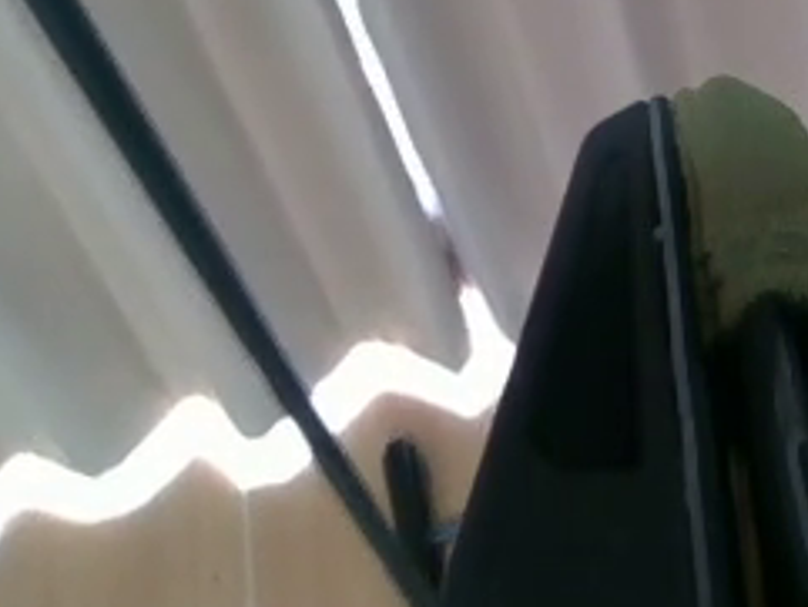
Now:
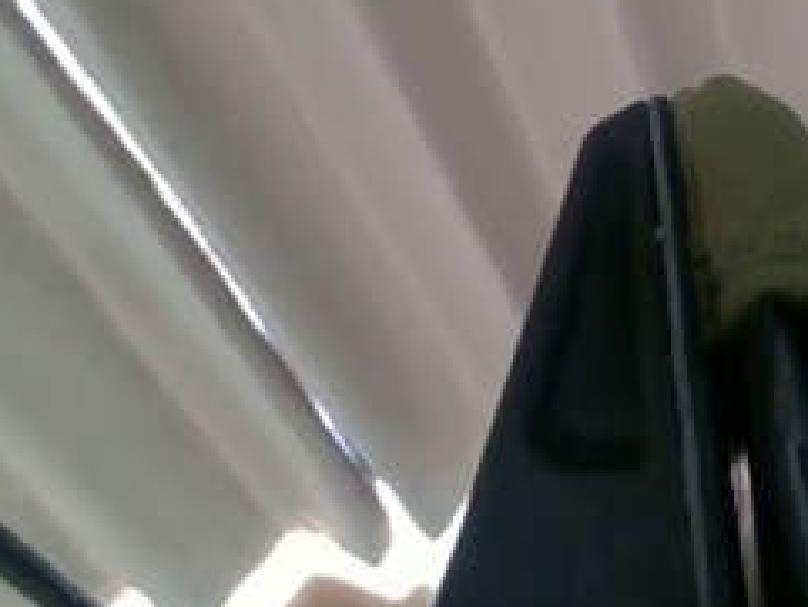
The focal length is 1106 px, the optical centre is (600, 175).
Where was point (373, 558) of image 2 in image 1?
[454, 365]
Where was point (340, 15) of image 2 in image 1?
out of view
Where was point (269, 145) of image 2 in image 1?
out of view
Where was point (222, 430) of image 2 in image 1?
[312, 211]
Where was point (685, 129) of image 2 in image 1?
on the gripper
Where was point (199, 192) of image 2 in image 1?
out of view
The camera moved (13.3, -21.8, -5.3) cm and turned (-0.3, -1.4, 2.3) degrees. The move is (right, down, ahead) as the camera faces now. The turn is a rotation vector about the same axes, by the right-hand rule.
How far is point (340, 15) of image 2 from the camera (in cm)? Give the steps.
Same point in image 1: out of view, so can't triangulate
Depth by eye ~ 80.4 cm
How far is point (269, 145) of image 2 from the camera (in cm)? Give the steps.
Same point in image 1: out of view, so can't triangulate
Depth by eye ~ 89.1 cm
